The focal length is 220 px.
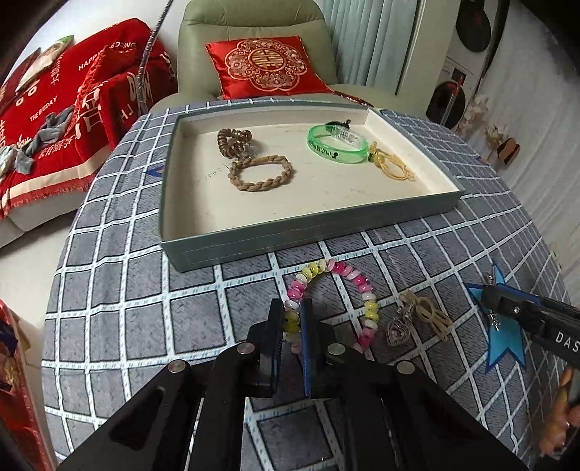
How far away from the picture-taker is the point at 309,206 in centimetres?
18.7

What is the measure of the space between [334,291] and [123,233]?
0.183 m

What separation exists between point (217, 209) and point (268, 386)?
144 mm

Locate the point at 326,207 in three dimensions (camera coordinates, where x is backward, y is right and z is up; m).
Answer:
(-0.188, 0.029, 0.034)

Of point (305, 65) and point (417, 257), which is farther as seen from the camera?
point (305, 65)

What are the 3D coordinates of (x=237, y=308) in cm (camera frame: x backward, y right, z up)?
(-13.3, -3.4, -3.8)

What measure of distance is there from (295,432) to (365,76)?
1277 mm

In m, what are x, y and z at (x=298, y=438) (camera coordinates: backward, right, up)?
(-0.090, 0.003, -0.106)

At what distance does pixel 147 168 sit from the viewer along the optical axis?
208 mm

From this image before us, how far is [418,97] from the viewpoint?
2.811 ft

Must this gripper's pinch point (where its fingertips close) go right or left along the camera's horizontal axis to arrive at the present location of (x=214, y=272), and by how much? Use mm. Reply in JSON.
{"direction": "left", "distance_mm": 53}

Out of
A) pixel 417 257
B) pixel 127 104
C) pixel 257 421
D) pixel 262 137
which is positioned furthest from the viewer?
pixel 127 104

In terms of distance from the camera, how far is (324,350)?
3.12 inches

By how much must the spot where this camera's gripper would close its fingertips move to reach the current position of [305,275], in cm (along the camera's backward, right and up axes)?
(-1.5, 0.9, 1.7)

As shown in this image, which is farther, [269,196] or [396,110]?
[396,110]

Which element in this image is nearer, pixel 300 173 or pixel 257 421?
pixel 257 421

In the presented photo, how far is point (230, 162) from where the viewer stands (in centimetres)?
21.3

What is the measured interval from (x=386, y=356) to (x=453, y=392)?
70 millimetres

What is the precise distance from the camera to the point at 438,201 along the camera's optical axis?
0.186 m

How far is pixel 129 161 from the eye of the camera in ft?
0.720

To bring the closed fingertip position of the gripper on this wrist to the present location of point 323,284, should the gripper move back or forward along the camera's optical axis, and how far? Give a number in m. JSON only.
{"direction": "forward", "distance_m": 0.019}

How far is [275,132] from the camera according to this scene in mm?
261

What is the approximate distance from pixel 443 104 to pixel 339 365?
1.782 metres

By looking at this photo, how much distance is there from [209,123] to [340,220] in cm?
22.1

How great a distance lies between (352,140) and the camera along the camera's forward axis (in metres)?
0.259

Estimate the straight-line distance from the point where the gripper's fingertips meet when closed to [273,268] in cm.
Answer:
3.3

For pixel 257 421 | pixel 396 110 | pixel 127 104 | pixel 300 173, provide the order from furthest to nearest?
pixel 396 110
pixel 127 104
pixel 300 173
pixel 257 421
